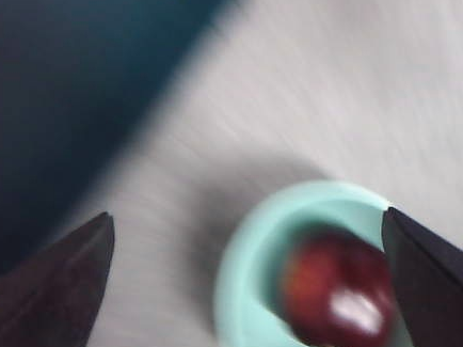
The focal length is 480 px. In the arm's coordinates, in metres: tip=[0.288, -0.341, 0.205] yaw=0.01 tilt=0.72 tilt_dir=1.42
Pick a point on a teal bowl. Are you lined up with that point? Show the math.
Teal bowl: at (253, 335)
Going straight down, the gripper lands at: (212, 259)
Offset right in the image ≈ 0.025 m
Offset up in the image ≈ -0.041 m
Image right, in the arm's axes = (cos(yaw), sin(yaw)) = (cos(0.01), sin(0.01)) = (1.000, 0.010)
Image up, in the arm's axes = (-sin(yaw), cos(yaw)) = (-0.010, 1.000)
Move = offset right × image right + offset up × image up = 0.025 × (1.000, 0.010) + (-0.041) × (-0.010, 1.000) = (0.025, -0.041) m
New position = tip + move = (0.288, -0.341) + (0.025, -0.041) = (0.313, -0.382) m
Distance to move = √(0.025² + (-0.041)²) = 0.048 m
Lined up (within 0.02 m)? 0.048 ≥ 0.02, so no
